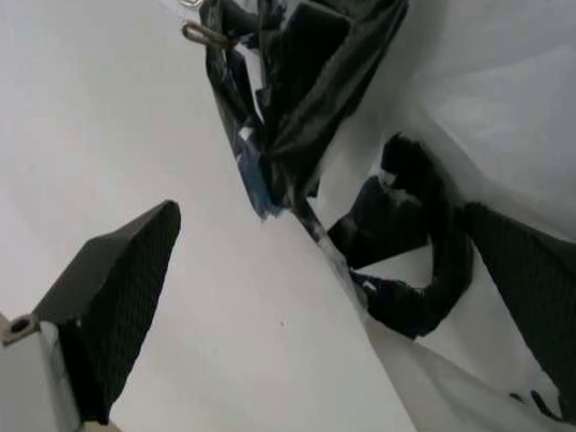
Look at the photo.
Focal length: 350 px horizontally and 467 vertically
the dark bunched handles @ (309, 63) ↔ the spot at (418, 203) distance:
53 mm.
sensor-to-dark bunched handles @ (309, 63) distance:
90 mm.
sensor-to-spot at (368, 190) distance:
118 mm.
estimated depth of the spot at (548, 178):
103 mm.
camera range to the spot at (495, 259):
105 mm.
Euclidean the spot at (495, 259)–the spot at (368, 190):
41 mm.
